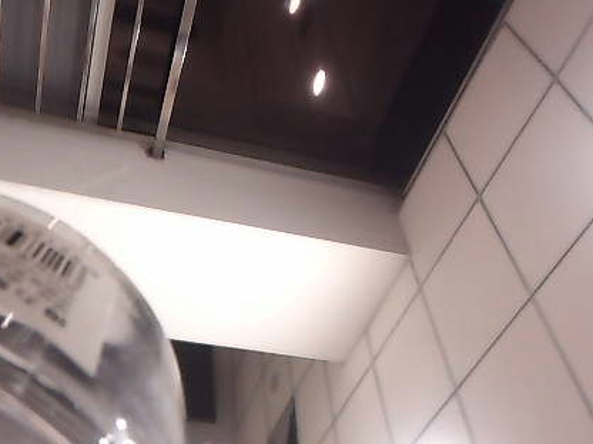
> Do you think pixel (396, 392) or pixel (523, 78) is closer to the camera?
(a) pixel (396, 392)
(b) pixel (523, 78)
b
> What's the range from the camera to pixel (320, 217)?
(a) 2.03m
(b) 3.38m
b
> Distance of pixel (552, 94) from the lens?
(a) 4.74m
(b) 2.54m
b
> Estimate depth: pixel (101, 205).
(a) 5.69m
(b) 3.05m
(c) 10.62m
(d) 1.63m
b
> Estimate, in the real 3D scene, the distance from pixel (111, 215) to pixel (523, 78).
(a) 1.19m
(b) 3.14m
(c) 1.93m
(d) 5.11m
c
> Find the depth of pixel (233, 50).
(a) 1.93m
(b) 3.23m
b
